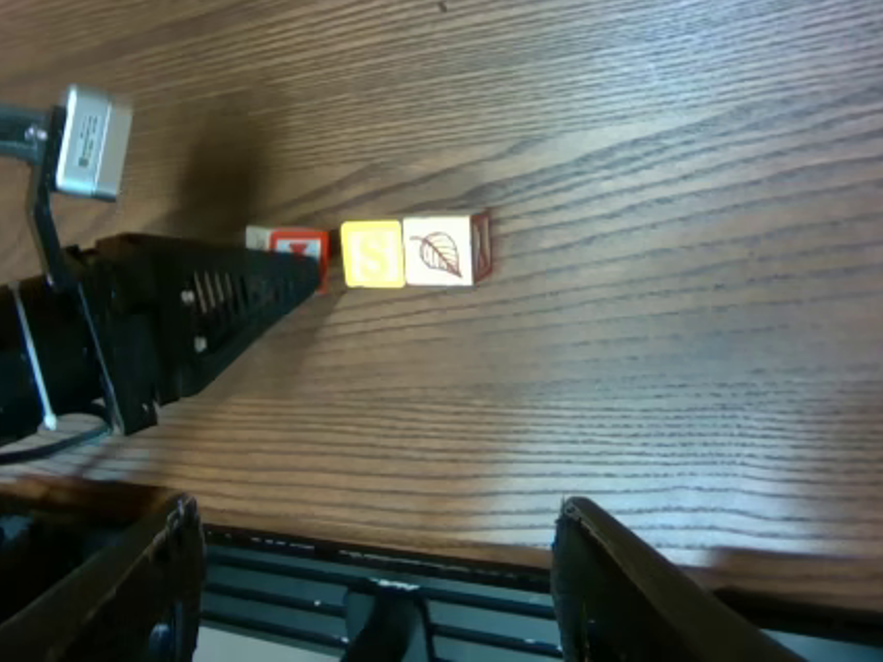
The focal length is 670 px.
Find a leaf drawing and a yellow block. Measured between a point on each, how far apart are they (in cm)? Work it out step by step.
Leaf drawing: pixel (437, 251), depth: about 28.5 cm
Yellow block: pixel (373, 238), depth: about 29.8 cm
Difference in the image plane: about 2.8 cm
Depth difference = 29.8 - 28.5 = 1.3 cm
Total distance = sqrt(difference in the image plane^2 + depth difference^2) = sqrt(2.8^2 + 1.3^2) = 3.1 cm
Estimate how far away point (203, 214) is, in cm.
37.7
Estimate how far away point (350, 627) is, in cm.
35.2
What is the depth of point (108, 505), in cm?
46.6
